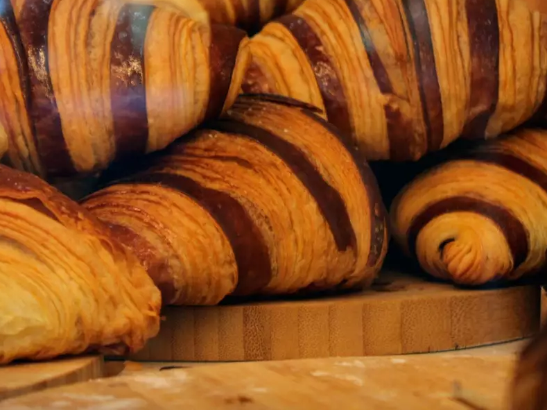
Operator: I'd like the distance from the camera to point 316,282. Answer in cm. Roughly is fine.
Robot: 71
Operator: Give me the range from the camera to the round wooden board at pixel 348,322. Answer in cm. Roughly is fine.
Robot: 70
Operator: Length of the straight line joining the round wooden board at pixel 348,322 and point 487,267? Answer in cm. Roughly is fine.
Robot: 6
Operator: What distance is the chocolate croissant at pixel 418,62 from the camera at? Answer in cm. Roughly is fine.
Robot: 74
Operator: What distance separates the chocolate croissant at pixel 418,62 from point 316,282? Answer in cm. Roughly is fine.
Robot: 10
